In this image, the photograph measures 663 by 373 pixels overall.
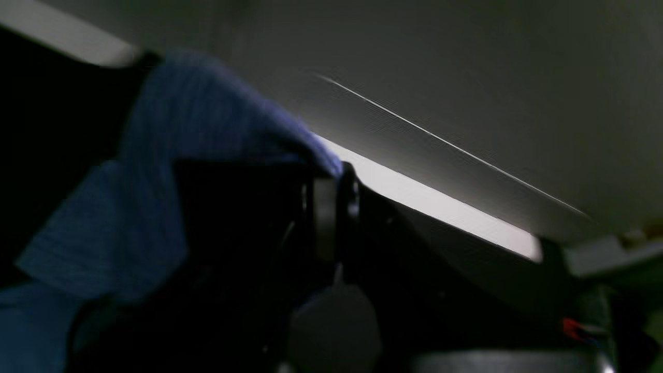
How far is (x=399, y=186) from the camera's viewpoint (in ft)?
1.464

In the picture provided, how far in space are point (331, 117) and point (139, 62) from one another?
0.857 feet

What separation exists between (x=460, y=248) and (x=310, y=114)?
0.318 m

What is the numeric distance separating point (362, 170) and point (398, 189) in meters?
0.066

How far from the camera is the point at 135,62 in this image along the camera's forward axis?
36.8 centimetres

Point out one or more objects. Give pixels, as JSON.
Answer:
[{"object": "shirt", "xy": [207, 114]}]

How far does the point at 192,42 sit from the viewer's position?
346 millimetres

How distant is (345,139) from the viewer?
0.415 meters

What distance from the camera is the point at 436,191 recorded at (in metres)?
0.469

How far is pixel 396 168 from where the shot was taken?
442 mm

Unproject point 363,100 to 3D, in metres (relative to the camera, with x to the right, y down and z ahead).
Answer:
(0.039, -0.108, 0.354)

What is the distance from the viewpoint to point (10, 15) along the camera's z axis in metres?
0.331

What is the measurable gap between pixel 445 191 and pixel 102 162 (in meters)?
0.462

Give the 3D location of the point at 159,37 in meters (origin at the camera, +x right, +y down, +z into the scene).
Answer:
(-0.217, -0.188, 0.355)

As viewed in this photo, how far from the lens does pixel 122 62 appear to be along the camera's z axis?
36.2 centimetres
